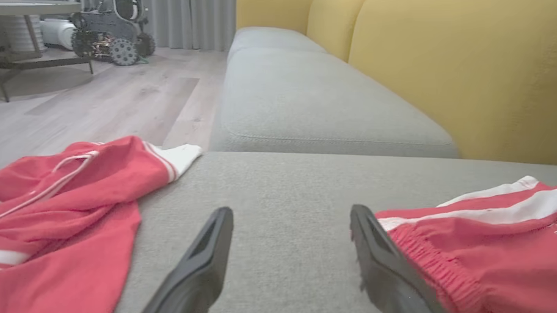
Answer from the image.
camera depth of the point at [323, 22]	2093 millimeters
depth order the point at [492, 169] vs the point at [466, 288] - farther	the point at [492, 169]
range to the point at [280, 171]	387 millimeters
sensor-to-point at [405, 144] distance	633 millimeters
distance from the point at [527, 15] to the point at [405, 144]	345 millimeters
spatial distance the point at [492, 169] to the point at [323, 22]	1891 millimeters
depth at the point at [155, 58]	2892 millimeters
